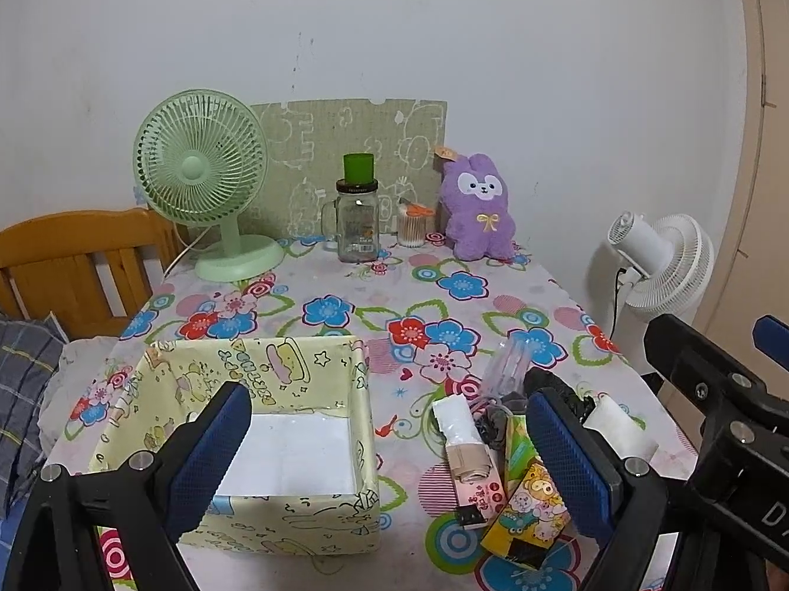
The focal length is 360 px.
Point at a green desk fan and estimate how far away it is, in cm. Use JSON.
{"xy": [203, 180], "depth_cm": 45.8}
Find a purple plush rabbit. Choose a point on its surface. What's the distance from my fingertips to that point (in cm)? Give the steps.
Where the fingertips would meet: pixel (385, 380), depth ≈ 13.1 cm
Purple plush rabbit: pixel (480, 207), depth ≈ 64.7 cm
Forward = object depth − fingertip depth = 64.7 − 13.1 = 51.6 cm
Right of the fingertips ≈ 17.5 cm
Down from the fingertips ≈ -18.0 cm
Straight-line distance = √(forward² + right² + down²) = √(51.6² + 17.5² + (-18.0)²) = 57.4 cm
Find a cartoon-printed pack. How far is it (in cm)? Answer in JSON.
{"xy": [531, 510], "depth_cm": 21.2}
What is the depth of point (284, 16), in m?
0.535
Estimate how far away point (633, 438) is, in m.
0.225
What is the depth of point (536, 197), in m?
0.780
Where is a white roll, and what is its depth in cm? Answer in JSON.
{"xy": [623, 430], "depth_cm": 23.5}
